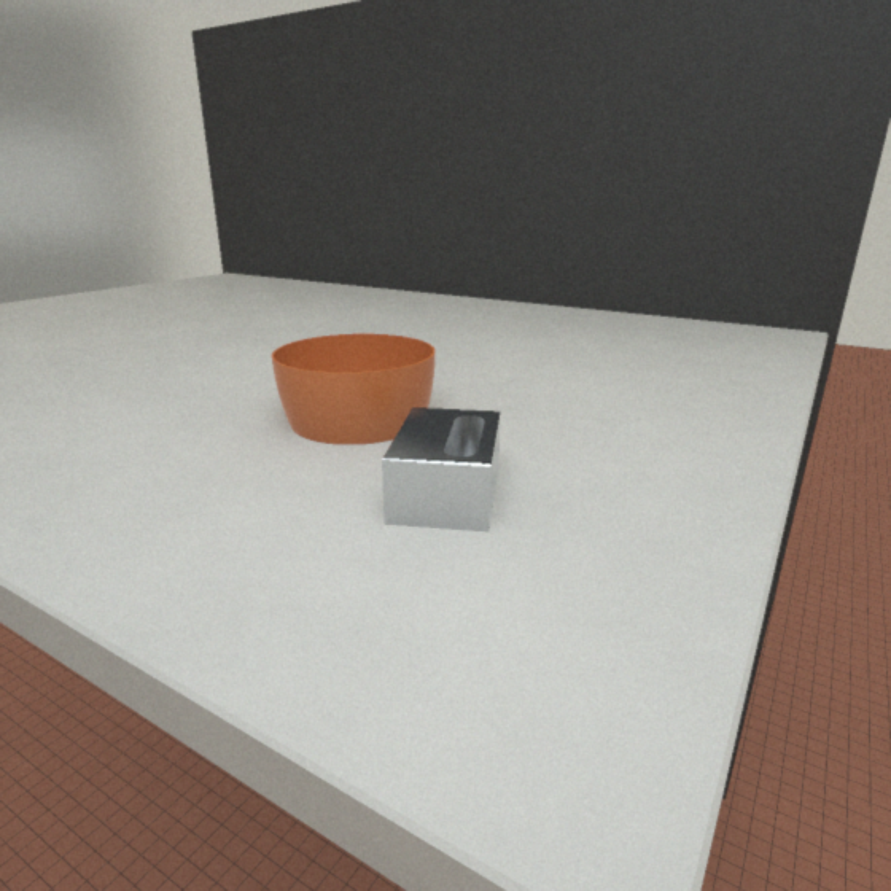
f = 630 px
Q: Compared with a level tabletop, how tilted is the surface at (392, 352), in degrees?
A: 85
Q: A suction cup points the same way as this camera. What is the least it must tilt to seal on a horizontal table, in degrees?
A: 68
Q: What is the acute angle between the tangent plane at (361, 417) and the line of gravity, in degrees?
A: 11
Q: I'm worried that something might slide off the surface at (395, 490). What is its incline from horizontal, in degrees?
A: 90
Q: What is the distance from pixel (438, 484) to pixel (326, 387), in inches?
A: 5
